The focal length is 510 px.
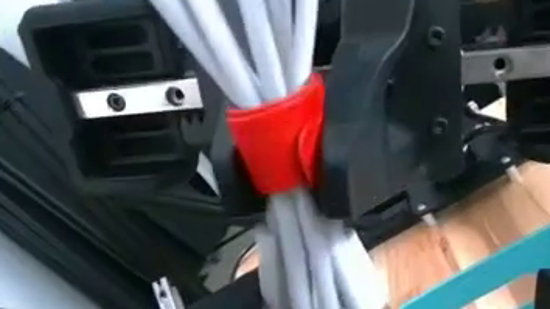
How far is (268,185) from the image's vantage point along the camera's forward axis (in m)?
0.088

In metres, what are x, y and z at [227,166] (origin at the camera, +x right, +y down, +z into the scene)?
(-0.008, 0.002, 0.090)

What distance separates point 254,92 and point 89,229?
289.7cm

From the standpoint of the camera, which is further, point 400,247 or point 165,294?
point 165,294

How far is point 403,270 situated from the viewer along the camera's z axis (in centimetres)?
51.6

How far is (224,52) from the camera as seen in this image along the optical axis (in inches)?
3.21

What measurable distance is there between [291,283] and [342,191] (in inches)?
0.80

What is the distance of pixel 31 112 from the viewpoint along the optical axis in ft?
1.897

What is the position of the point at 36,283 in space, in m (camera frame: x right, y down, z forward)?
(-1.306, 0.724, 2.965)

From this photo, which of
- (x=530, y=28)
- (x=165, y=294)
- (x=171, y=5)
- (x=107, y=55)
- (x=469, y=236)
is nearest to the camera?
(x=171, y=5)

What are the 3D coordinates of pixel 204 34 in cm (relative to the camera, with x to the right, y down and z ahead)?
(-1.0, -1.8, 8.1)

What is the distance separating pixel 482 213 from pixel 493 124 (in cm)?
11.5

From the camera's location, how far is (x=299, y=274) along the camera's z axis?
0.295ft

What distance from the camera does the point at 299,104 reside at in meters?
0.084

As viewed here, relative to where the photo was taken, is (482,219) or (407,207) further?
(407,207)

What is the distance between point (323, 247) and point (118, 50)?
101 millimetres

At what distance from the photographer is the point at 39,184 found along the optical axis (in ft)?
8.923

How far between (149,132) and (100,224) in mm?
2827

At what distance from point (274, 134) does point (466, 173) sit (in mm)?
522

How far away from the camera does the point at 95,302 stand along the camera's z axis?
3082 millimetres

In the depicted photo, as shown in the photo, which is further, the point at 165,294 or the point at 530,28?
the point at 165,294

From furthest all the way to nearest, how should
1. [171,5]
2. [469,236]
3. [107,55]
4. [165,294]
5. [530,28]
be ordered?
[165,294]
[469,236]
[107,55]
[530,28]
[171,5]

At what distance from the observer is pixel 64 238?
2787 mm
